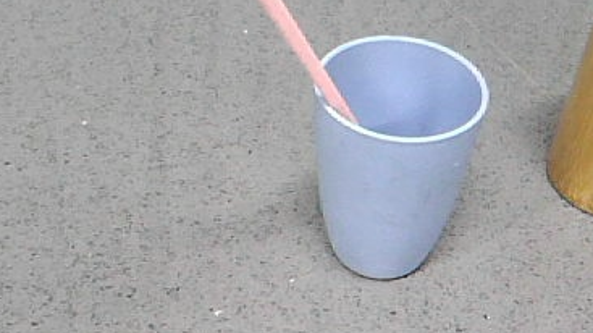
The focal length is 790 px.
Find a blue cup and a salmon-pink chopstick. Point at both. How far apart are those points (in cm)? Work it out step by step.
Blue cup: at (393, 167), depth ≈ 34.2 cm
Salmon-pink chopstick: at (288, 25), depth ≈ 29.7 cm
Difference in the image plane ≈ 6.2 cm
Depth difference = 34.2 - 29.7 = 4.5 cm
Total distance = sqrt(difference in the image plane^2 + depth difference^2) = sqrt(6.2^2 + 4.5^2) = 7.7 cm
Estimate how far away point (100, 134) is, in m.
0.48
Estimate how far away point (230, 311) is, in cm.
39.7
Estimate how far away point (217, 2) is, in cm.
58.3
